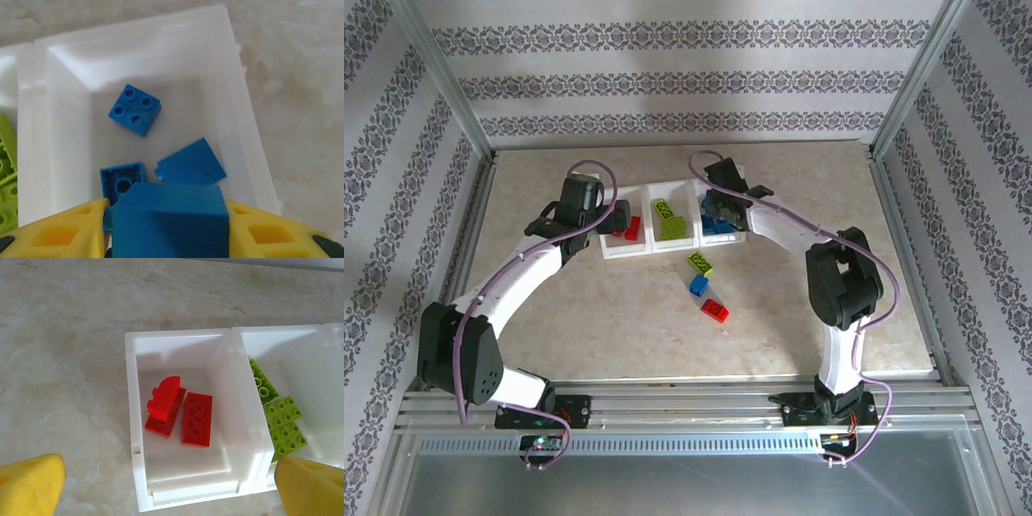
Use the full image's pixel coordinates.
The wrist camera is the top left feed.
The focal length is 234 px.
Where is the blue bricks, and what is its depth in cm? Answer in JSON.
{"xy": [135, 109], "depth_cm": 18.5}
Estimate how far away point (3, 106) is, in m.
0.196
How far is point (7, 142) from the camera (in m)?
0.189
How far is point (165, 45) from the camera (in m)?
0.153
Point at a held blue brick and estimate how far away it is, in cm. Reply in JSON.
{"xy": [171, 214], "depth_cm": 6.8}
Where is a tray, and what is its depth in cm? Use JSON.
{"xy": [129, 32], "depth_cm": 13.9}
